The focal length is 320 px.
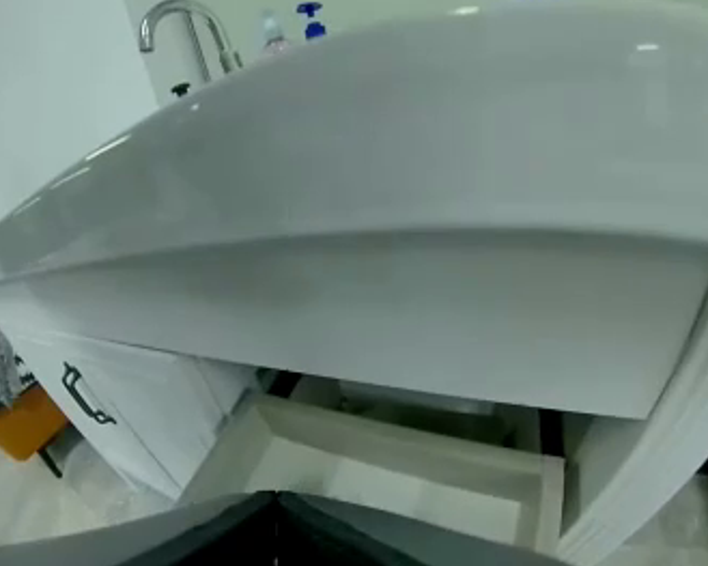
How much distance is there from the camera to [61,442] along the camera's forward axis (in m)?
0.881

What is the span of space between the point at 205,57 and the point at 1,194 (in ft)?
4.559

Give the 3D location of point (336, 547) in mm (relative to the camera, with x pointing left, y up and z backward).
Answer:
(1, -68, -68)

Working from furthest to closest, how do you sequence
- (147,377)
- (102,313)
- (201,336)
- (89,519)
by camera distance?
(89,519)
(147,377)
(102,313)
(201,336)

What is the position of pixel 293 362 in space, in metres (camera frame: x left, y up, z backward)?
(0.031, -0.042, -0.167)

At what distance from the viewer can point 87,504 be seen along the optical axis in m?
0.658

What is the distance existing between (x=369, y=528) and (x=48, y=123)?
51.84 inches

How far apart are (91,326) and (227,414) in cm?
14.9

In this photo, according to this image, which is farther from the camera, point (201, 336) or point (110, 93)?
point (110, 93)

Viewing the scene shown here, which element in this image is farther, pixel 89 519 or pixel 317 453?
pixel 89 519

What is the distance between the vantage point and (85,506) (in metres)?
0.652

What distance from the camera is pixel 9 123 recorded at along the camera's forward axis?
0.777 m

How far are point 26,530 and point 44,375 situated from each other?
0.804 metres

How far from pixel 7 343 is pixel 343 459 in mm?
1083

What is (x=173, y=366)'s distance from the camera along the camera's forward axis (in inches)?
8.33

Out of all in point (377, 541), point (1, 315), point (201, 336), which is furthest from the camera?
point (1, 315)

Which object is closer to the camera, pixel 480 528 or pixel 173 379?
pixel 480 528

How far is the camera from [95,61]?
0.592m

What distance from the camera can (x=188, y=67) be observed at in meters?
0.686

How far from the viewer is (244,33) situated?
66.4cm

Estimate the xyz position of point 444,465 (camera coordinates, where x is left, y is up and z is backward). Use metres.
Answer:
(-0.068, -0.124, -0.206)

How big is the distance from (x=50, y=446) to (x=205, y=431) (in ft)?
4.457

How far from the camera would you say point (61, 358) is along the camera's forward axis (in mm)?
318
